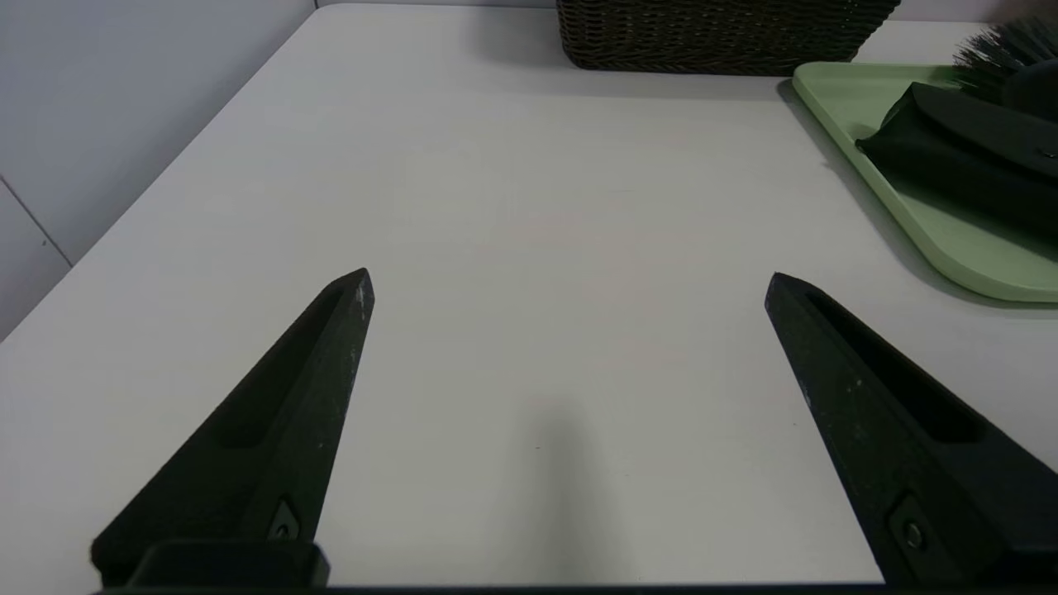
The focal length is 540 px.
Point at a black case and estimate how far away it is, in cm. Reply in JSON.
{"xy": [975, 149], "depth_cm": 28.0}
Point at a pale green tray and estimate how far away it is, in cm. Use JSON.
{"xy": [997, 261], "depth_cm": 26.4}
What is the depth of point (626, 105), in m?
0.391
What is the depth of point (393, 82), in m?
0.418
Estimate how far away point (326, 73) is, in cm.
42.7
